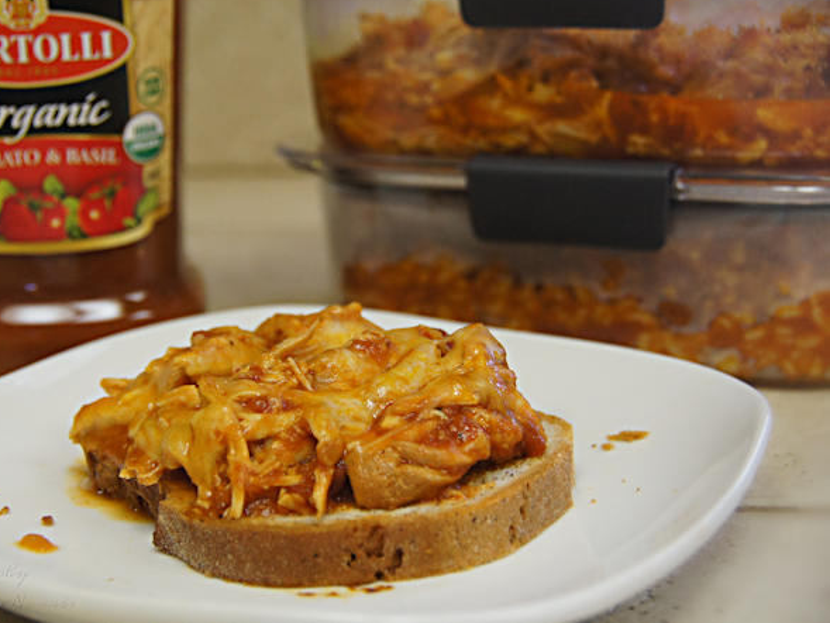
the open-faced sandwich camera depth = 17.4 inches
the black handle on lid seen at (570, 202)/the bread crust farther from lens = the black handle on lid
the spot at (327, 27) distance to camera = 24.4 inches
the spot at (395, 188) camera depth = 24.2 inches
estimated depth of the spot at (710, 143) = 21.9 inches
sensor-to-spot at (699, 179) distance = 22.0 inches
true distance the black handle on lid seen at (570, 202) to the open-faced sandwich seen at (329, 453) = 6.4 inches
